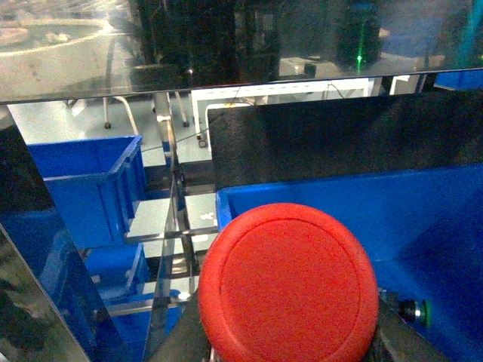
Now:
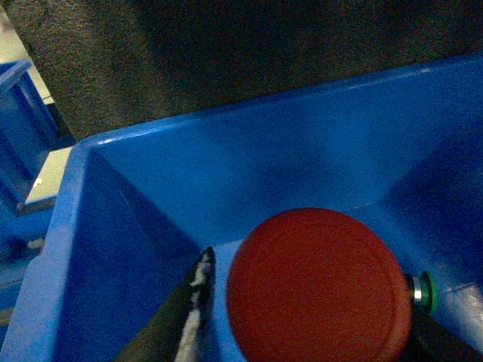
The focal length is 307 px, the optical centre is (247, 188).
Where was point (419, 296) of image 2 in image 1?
[418, 314]
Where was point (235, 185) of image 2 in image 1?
hidden
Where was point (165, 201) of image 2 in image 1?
hidden
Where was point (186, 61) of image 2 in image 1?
[285, 154]
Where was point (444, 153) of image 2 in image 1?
[439, 228]
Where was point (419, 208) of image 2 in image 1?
[423, 266]
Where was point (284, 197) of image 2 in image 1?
hidden
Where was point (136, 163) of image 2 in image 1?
[246, 206]
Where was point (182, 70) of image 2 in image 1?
[281, 159]
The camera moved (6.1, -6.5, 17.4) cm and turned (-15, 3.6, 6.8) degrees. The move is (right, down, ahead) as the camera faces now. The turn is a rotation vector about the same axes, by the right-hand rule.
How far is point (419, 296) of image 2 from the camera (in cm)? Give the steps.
In image 1: (418, 314)
Lens distortion: small
Corrected for the turn = (418, 314) rotated by (15, -3.6, -6.8) degrees = (392, 207)
Disparity in y = 207 - 296 = -89 px
Pixels from centre = 207 - 188 = 19 px
Depth = (focal length · move down - pixels from centre · move ahead) / disparity = (307 · (-6.5) - 19 · 17.4) / (-89) = (-1995.5 - 330.6) / (-89) = -2326.1 / (-89) = 26.1 cm
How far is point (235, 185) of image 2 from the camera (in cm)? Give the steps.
In image 1: hidden, so can't triangulate
Estimated depth ≈ 29.9 cm
